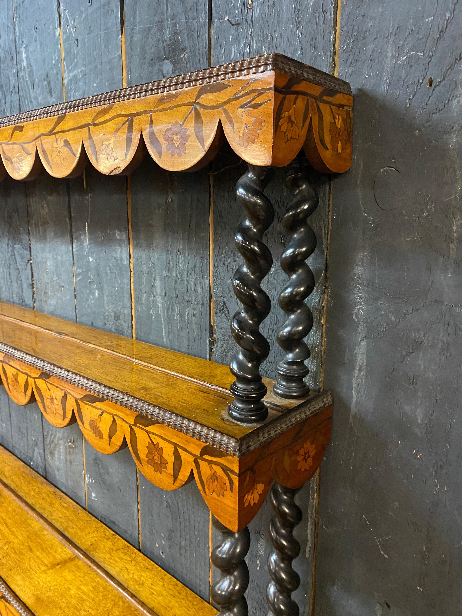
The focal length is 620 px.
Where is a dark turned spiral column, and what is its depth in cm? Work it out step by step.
Pixel: (252, 297)
Edges: (246, 421), (255, 166)
Size in pixels = √((255 - 246)² + (421 - 166)²) = 255 px
Physical size ≈ 27.0 cm
Depth = focal length × physical size / size in pixels = 620 × 27.0 / 255 = 65.6 cm
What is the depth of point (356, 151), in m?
0.700
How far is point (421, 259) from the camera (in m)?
0.667
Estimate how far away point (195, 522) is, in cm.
94.8
